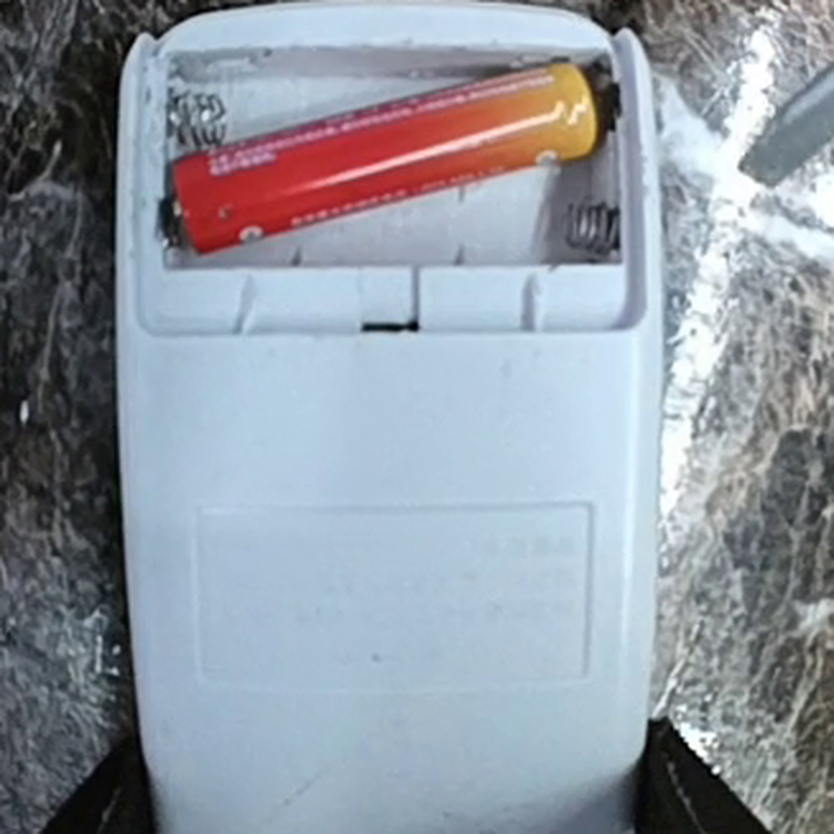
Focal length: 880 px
> Could you tell me how long the batteries seen at (x=386, y=151) is in the real world? I need it in millimetres. Leave out the unit.
48
> How far apart are the white remote control seen at (x=386, y=564) and the batteries seen at (x=386, y=151) in real space, point to point? I need it in millimetres. Leave out the unit.
40
> Let me know the depth of the batteries seen at (x=386, y=151). I need it in millimetres. Leave out the unit.
85
